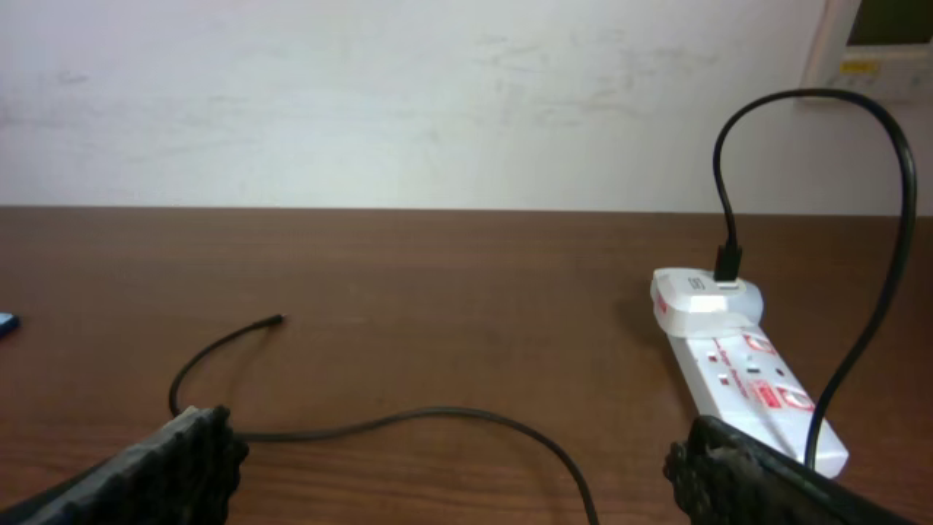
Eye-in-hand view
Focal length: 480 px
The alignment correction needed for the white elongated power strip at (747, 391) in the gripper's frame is 0.18 m to the right and 0.13 m down.
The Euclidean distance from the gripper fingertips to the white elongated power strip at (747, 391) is 0.28 m.
